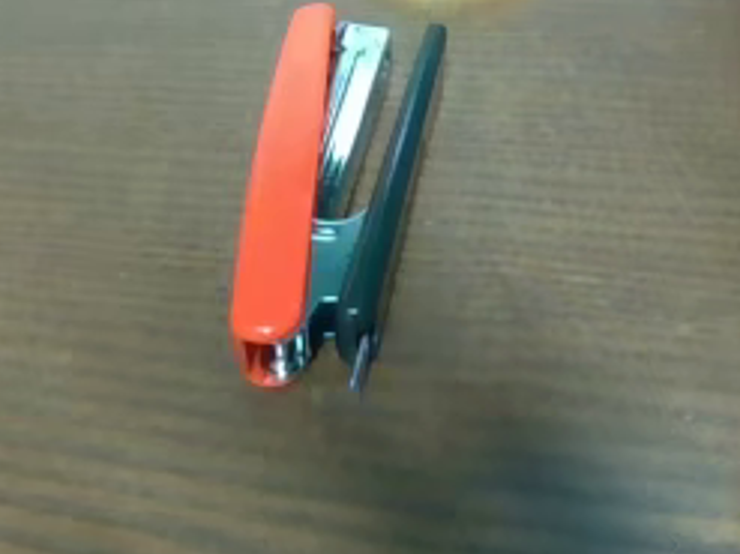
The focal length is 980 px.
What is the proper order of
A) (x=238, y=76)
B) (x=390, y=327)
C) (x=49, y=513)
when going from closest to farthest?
(x=49, y=513), (x=390, y=327), (x=238, y=76)

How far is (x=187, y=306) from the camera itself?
223 mm

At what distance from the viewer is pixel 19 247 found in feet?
0.771

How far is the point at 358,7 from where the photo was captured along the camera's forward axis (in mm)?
282

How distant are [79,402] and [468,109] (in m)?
0.123

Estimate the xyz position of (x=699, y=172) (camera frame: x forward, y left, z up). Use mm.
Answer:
(244, -77, 24)

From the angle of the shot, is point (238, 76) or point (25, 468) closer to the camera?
point (25, 468)

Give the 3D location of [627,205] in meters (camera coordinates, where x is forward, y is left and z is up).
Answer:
(0.238, -0.059, 0.016)

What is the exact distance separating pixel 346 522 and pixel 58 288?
3.58 inches

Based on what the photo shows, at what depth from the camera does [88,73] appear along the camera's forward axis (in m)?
0.270

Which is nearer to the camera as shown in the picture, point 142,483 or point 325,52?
point 142,483

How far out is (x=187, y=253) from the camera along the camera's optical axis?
23.3 cm

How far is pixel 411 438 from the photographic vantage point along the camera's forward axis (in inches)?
7.99

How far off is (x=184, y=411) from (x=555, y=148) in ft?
0.368

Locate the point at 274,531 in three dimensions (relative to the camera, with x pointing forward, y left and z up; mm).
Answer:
(191, 20, -51)

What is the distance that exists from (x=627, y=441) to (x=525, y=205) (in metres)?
0.064

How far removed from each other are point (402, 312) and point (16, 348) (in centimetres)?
8.9

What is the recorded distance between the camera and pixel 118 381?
212mm

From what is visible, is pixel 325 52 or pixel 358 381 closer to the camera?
pixel 358 381

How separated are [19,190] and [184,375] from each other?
74 mm

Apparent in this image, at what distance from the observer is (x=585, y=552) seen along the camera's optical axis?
188 millimetres

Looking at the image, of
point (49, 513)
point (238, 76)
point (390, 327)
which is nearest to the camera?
point (49, 513)

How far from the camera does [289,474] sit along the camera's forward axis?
19.8cm
